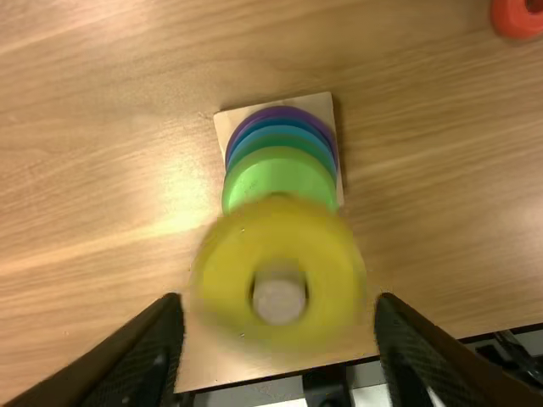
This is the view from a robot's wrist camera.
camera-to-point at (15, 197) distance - 278mm
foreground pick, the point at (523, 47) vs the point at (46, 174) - The point at (523, 47)
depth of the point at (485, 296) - 298mm
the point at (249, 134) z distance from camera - 191mm
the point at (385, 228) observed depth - 279mm
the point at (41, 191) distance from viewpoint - 275mm
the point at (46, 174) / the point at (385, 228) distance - 285mm
